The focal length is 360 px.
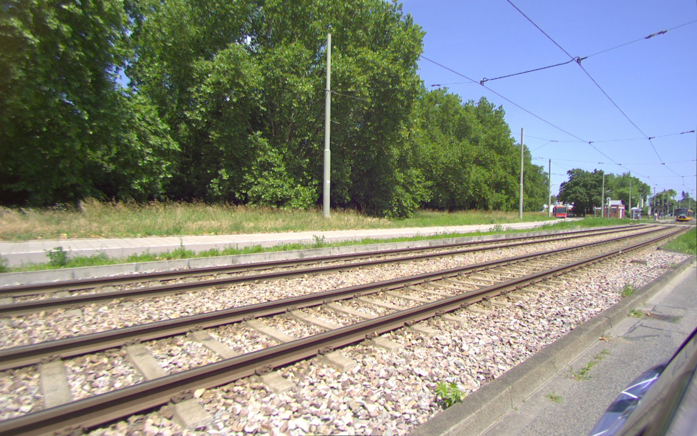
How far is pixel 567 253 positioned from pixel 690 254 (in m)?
4.38

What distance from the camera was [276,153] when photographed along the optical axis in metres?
25.8

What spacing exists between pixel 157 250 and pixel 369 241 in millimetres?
6208

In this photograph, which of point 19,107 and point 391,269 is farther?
point 19,107

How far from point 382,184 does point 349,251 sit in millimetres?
17689

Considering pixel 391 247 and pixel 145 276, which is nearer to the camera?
pixel 145 276

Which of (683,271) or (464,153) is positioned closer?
(683,271)

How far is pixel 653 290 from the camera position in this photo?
21.6 ft

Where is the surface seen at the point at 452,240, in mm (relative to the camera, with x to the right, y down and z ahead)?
(4496, 1055, 14899)

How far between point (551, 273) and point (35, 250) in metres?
11.5

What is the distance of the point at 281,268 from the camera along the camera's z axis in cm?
820

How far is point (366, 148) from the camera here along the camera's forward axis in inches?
1035

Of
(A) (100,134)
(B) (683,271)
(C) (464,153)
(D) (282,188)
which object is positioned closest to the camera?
(B) (683,271)

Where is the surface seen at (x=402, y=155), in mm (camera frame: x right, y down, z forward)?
(5546, -5261, 33947)

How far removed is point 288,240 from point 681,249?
47.8ft

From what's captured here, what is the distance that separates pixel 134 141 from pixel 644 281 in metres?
20.9

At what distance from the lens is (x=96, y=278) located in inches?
263

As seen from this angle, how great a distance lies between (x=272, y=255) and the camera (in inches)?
361

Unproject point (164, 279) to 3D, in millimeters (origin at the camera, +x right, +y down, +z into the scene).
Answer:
(-3318, 1162, 6677)

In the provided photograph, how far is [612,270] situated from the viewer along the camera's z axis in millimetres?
8621

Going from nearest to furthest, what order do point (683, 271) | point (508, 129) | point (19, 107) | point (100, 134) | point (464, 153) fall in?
1. point (683, 271)
2. point (19, 107)
3. point (100, 134)
4. point (464, 153)
5. point (508, 129)

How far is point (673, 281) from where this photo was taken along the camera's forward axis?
804 cm

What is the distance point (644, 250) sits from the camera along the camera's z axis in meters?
13.5
